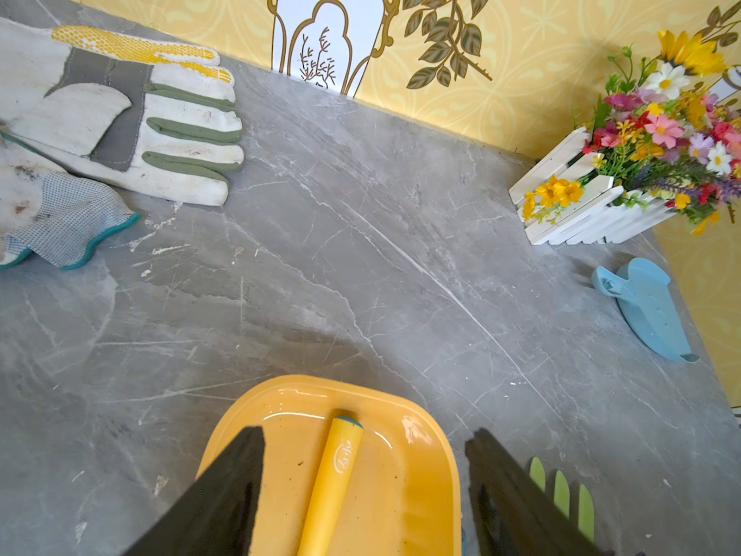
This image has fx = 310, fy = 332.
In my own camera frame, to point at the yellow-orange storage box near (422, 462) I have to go down.
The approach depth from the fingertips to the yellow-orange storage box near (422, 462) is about 3.5 inches.
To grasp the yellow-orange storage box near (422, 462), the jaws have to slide right.
